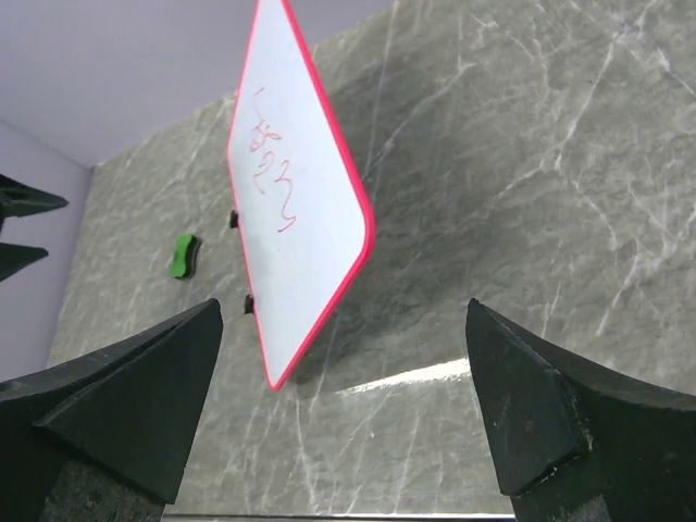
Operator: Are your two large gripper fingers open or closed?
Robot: Open, with a gap between them
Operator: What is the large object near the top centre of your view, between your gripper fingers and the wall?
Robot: It is a whiteboard with a pinkish-red border and red handwriting on it.
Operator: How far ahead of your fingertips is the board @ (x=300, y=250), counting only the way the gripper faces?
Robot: 18.3 centimetres
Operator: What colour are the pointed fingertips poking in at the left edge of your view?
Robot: They are black.
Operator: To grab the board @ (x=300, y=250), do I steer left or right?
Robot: Left
